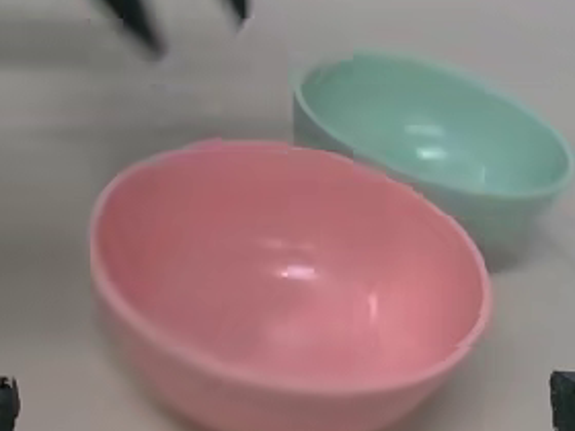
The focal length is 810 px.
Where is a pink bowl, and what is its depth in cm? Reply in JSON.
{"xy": [284, 294], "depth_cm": 32.3}
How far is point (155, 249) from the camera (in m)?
0.296
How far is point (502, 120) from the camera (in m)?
0.416
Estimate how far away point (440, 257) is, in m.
0.302
